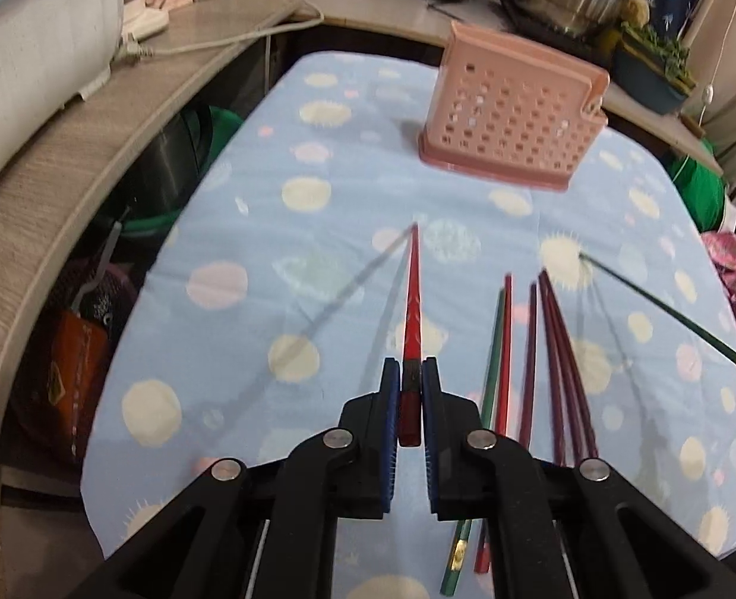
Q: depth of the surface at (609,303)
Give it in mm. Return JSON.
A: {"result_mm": 298}
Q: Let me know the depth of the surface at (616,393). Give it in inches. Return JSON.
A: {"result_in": 9.9}
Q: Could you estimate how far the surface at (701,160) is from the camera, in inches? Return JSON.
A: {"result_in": 21.8}
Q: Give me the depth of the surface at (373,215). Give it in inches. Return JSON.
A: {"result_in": 12.4}
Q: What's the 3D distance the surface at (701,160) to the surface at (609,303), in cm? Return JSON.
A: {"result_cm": 70.0}
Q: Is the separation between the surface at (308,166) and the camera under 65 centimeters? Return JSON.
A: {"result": true}
